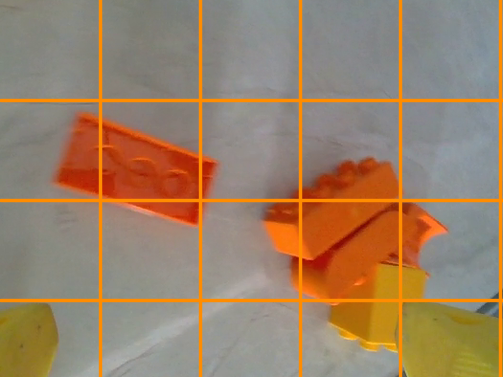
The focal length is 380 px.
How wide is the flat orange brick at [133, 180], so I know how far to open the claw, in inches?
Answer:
1.2 inches
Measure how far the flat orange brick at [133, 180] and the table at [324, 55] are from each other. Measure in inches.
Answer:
5.1 inches
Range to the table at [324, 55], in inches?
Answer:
8.3 inches
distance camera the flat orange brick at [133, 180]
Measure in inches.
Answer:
6.3 inches
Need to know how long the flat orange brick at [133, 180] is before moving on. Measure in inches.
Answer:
2.4 inches
